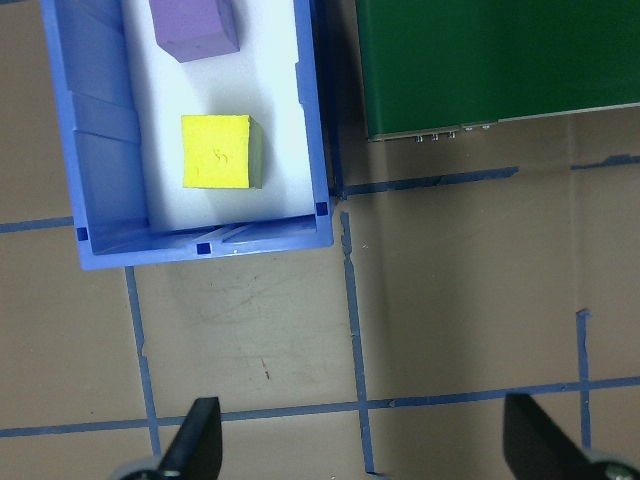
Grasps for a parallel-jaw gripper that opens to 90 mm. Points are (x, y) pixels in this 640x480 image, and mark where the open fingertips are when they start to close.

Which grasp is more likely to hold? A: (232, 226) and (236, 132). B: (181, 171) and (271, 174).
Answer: B

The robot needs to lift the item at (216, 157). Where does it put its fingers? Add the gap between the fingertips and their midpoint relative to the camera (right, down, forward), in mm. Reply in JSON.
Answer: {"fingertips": [[214, 109], [217, 198]], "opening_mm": 83, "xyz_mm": [-102, -81, 437]}

